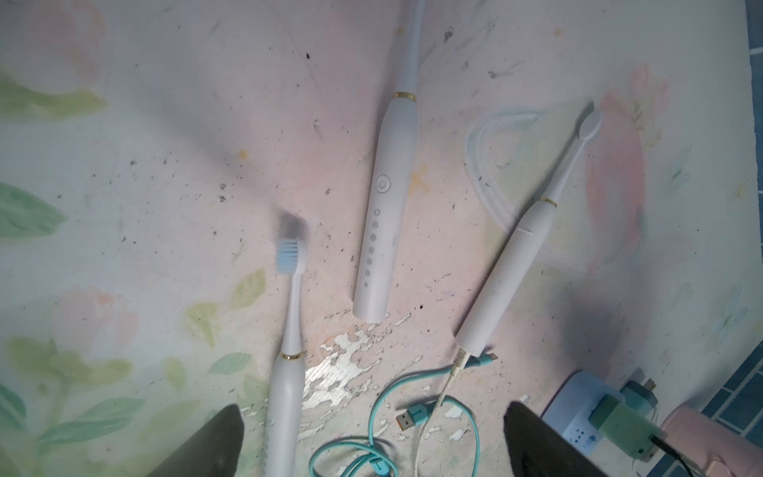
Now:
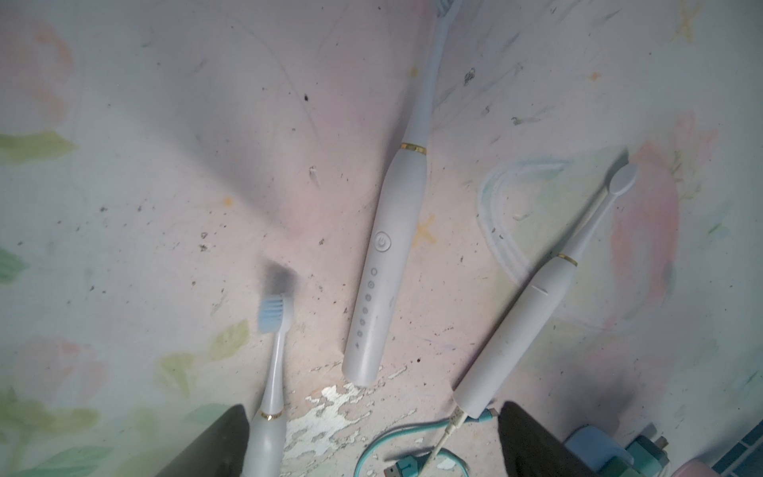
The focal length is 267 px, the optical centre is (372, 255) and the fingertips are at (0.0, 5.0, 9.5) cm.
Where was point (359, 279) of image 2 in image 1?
[363, 225]
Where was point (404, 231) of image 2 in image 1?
[402, 172]
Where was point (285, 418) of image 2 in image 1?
[303, 365]
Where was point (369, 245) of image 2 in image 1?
[371, 191]
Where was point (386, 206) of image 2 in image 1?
[384, 152]
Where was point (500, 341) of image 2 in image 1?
[493, 282]
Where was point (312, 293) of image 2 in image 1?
[321, 241]
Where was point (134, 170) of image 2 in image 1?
[159, 126]
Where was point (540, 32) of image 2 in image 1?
out of view
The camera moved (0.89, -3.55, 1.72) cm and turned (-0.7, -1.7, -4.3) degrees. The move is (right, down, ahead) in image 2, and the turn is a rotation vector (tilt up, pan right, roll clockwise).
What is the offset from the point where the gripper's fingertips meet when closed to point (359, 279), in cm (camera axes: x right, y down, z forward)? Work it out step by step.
Match in image 1: (363, 225)
Lens distortion: small, but non-square pixels can throw off triangulation
Depth ≈ 17.3 cm
Right of the camera = (x - centre x) · depth / focal length = (359 - 372) · 17.3 / 267 = -0.8 cm
Down from the camera = (y - centre y) · depth / focal length = (279 - 255) · 17.3 / 267 = 1.6 cm
Offset = (right, down, depth) - fingertips = (-0.8, 1.6, 17.3) - (0.0, 5.0, 9.5) = (-0.8, -3.4, 7.8) cm
Is that point where the fingertips would close? no
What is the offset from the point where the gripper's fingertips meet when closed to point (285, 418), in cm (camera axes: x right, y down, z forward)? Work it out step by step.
Match in image 1: (303, 365)
Lens distortion: small
Without the rotation = (303, 365) rotated by (0.7, 1.7, 4.3) degrees = (304, 355)
Disparity in y = 355 - 418 = -63 px
Pixels from centre = 355 - 255 = 100 px
Depth = (focal length · move down - pixels from centre · move ahead) / disparity = (267 · (-3.55) - 100 · 1.72) / (-63) = (-947.85 - 172) / (-63) = -1119.85 / (-63) = 17.8 cm
Right of the camera ≈ -5.8 cm
Down from the camera ≈ 10.1 cm
Offset = (right, down, depth) - fingertips = (-5.8, 10.1, 17.8) - (0.0, 5.0, 9.5) = (-5.8, 5.1, 8.3) cm
Is that point where the fingertips would close? no
